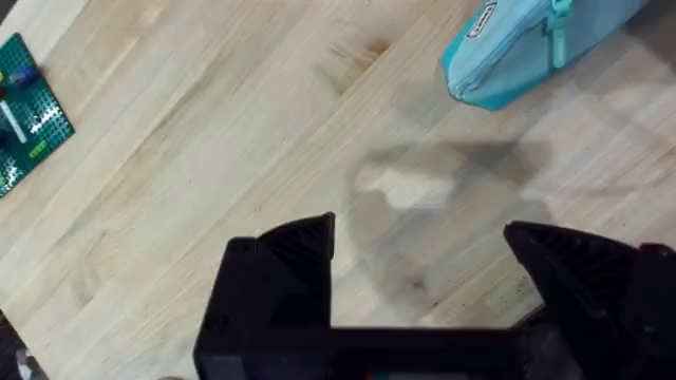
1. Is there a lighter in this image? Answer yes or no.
No
2. Do you see a green studded plate anywhere? Answer yes or no.
Yes
3. Locate a small white label with one point.
482,21
